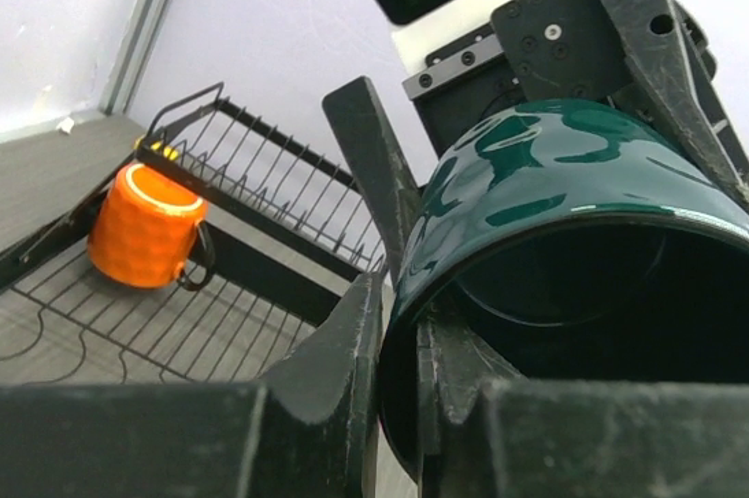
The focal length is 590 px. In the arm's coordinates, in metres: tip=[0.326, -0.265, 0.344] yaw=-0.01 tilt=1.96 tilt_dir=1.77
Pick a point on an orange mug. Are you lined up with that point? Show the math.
Orange mug: pixel (145, 234)
Spot straight below the gripper: (393, 288)
Error right in the image ≈ -0.129 m
Error up in the image ≈ 0.336 m
Image right, in the arm's axes = (cos(yaw), sin(yaw)) = (cos(-0.01), sin(-0.01)) = (1.000, -0.010)
Image up, in the arm's axes = (-sin(yaw), cos(yaw)) = (0.010, 1.000)
Move = error right × image right + error up × image up = -0.129 × (1.000, -0.010) + 0.336 × (0.010, 1.000) = (-0.126, 0.337) m
New position = tip + move = (0.326, -0.265) + (-0.126, 0.337) = (0.200, 0.072) m
Distance to move = √((-0.126)² + 0.337²) = 0.360 m
Lined up (within 0.02 m)? 0.360 ≥ 0.02, so no
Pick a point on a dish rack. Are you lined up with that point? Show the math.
Dish rack: pixel (73, 327)
Spot straight below the gripper: (393, 288)
Error right in the image ≈ -0.143 m
Error up in the image ≈ 0.265 m (measured in the arm's xy plane; from this camera angle, the point appears below the landing spot)
Image right, in the arm's axes = (cos(yaw), sin(yaw)) = (cos(-0.01), sin(-0.01)) = (1.000, -0.010)
Image up, in the arm's axes = (-sin(yaw), cos(yaw)) = (0.010, 1.000)
Move = error right × image right + error up × image up = -0.143 × (1.000, -0.010) + 0.265 × (0.010, 1.000) = (-0.140, 0.266) m
New position = tip + move = (0.326, -0.265) + (-0.140, 0.266) = (0.186, 0.001) m
Distance to move = √((-0.140)² + 0.266²) = 0.301 m
Lined up (within 0.02 m)? 0.301 ≥ 0.02, so no
